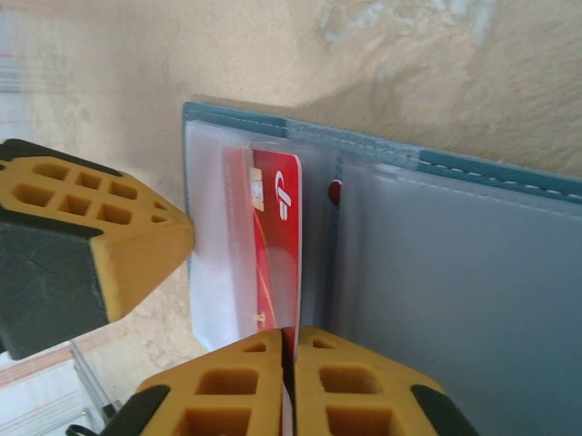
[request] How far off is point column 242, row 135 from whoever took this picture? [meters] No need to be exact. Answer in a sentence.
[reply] The image puts point column 242, row 135 at a depth of 0.11 metres.
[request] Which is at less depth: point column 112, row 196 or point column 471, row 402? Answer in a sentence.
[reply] For point column 112, row 196 versus point column 471, row 402, closer to the camera is point column 471, row 402.
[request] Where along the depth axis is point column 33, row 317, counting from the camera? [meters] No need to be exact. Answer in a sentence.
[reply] From the viewpoint of this photo, point column 33, row 317 is 0.11 metres away.
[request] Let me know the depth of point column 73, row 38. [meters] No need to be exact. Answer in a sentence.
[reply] The depth of point column 73, row 38 is 0.24 metres.
